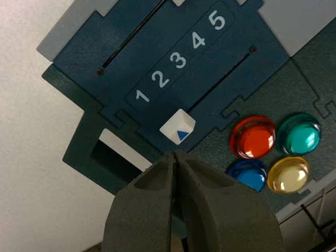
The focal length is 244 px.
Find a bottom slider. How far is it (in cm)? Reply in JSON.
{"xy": [177, 127], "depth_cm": 14.2}
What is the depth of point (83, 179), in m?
0.269
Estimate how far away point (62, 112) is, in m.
0.235
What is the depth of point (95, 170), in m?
0.163
